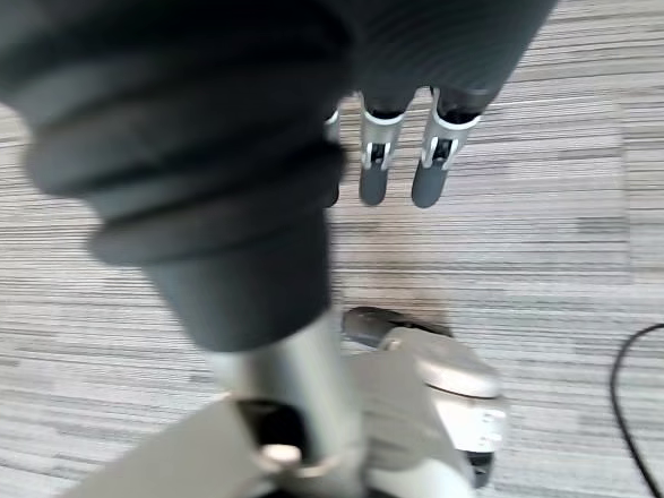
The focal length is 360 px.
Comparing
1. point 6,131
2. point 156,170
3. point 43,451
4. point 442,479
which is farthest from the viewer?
point 6,131

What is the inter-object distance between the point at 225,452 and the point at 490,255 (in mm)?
578

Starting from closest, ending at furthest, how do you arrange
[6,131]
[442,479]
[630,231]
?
[442,479] < [630,231] < [6,131]

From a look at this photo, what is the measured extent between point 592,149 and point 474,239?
0.221m

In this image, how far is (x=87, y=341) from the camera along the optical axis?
2.265 feet

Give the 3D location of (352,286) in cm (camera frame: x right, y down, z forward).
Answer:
(3.5, 6.7, 61.6)

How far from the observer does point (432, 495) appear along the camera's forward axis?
0.117 m

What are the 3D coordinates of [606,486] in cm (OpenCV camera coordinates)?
(40.8, 35.2, 52.0)

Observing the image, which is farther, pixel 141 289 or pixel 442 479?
pixel 141 289

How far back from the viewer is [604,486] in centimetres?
52.1

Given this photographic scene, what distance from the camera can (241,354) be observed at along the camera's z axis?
0.068m

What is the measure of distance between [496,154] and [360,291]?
31.6cm

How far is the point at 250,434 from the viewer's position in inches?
2.87

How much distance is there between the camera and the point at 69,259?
0.725m

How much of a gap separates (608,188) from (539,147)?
117mm

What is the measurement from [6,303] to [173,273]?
96.6 cm

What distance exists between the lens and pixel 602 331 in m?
0.540

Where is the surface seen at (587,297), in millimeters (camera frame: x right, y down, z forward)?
(388, 74, 548)

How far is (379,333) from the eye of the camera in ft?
1.820

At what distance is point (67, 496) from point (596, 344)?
65.9 centimetres

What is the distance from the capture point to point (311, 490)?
0.074 metres

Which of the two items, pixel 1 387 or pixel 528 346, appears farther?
pixel 1 387

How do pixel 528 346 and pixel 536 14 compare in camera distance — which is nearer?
pixel 536 14
